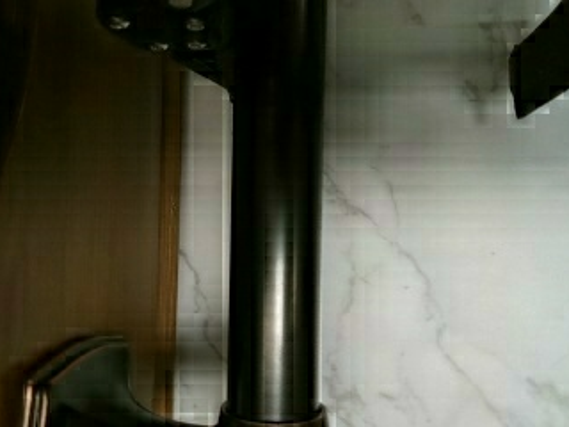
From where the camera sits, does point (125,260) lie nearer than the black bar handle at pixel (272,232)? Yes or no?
No.
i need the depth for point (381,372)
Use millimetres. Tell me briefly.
The camera sees point (381,372) at a depth of 199mm.
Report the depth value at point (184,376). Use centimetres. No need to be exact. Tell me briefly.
The distance between the lens and point (184,376) is 21cm.
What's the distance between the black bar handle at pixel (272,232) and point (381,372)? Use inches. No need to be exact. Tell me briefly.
The black bar handle at pixel (272,232) and point (381,372) are 4in apart.
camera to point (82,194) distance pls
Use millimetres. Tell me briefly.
In this image, the depth of point (82,194) is roughly 135mm.
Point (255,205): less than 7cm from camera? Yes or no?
No.
